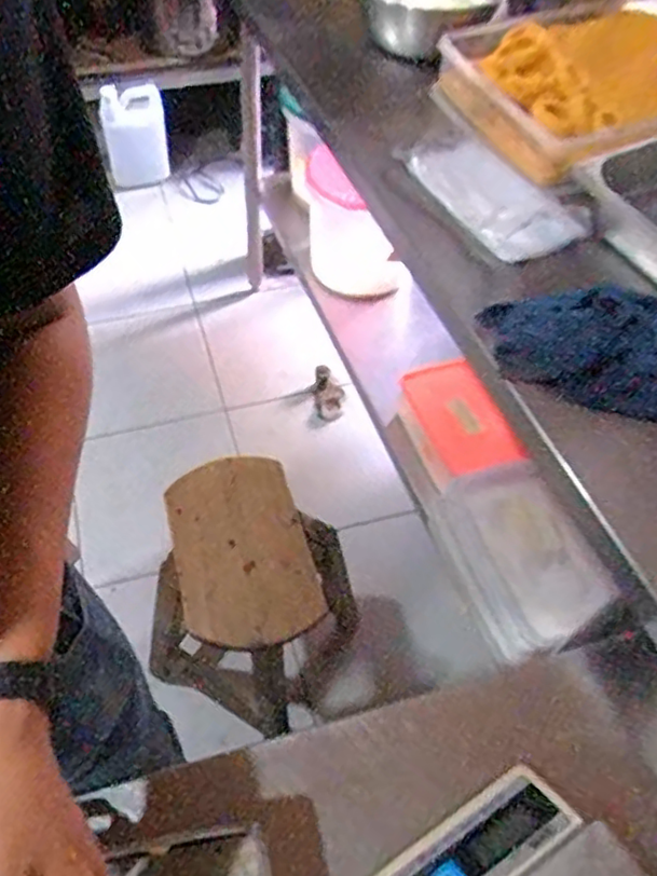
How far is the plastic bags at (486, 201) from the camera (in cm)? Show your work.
Edge pixels: (408, 151), (565, 247)
Physical size ≈ 22.4 cm
Size in pixels = sqrt((565 - 408)^2 + (247 - 151)^2) = 184 px
Focal length ≈ 680 px
Depth = focal length * physical size / size in pixels = 680 * 22.4 / 184 = 82.8 cm
